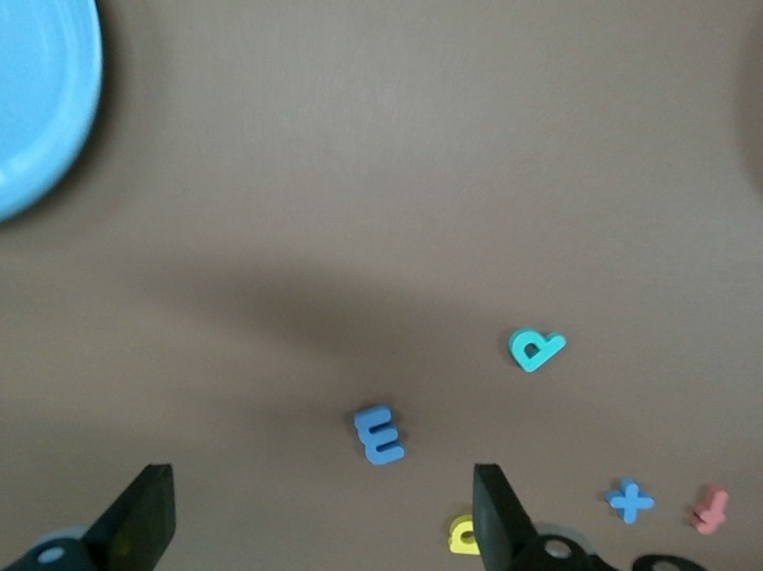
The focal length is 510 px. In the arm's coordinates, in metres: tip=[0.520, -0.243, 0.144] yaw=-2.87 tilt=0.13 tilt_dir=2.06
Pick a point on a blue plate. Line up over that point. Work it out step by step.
Blue plate: pixel (16, 25)
Where the gripper would land: (332, 330)
Offset right in the image ≈ -0.164 m
Offset up in the image ≈ 0.176 m
Image right, in the arm's axes = (cos(yaw), sin(yaw)) = (cos(-2.87), sin(-2.87)) = (-0.963, -0.268)
Image up, in the arm's axes = (-sin(yaw), cos(yaw)) = (0.268, -0.963)
Move = offset right × image right + offset up × image up = -0.164 × (-0.963, -0.268) + 0.176 × (0.268, -0.963) = (0.205, -0.126) m
Goal = tip + move = (0.520, -0.243) + (0.205, -0.126) = (0.725, -0.369) m
Length of the move = √(0.205² + (-0.126)²) = 0.241 m
Lined up before moving (within 0.02 m)? 0.241 ≥ 0.02, so no
